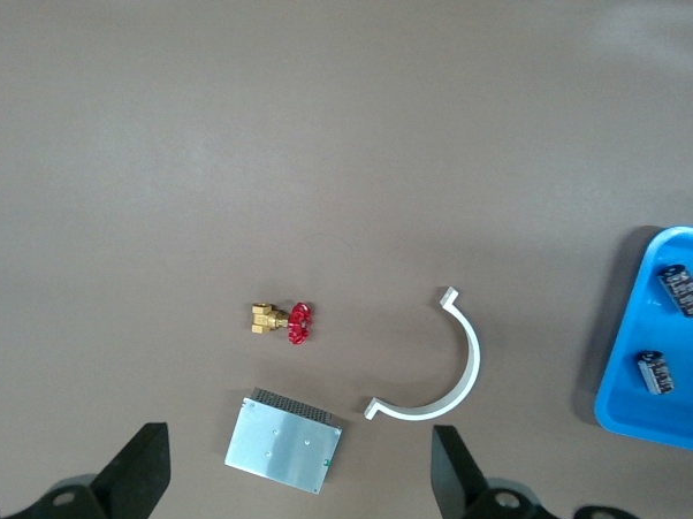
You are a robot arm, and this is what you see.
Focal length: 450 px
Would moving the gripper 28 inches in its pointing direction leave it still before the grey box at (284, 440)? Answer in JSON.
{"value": false}
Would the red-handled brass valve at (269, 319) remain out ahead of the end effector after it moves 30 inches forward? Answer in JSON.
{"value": false}
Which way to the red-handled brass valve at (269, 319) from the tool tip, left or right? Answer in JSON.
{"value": "left"}
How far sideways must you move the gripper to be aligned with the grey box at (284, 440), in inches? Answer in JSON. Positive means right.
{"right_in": -1.8}
